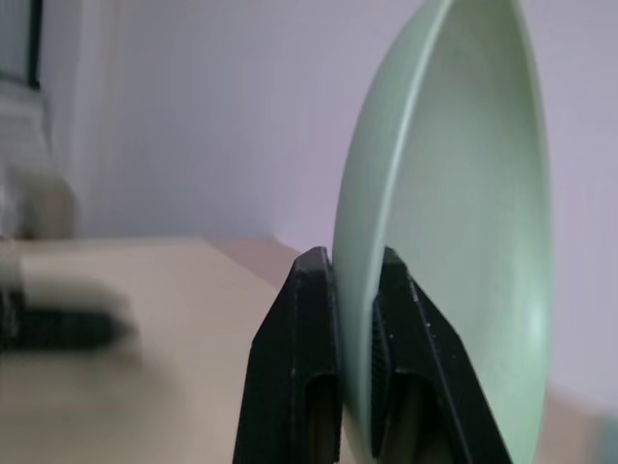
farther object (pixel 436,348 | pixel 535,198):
pixel 535,198
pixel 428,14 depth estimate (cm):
7.3
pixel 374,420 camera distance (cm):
6.3
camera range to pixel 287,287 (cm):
7.0
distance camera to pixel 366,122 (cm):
7.4
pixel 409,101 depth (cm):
6.5
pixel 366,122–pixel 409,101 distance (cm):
1.1
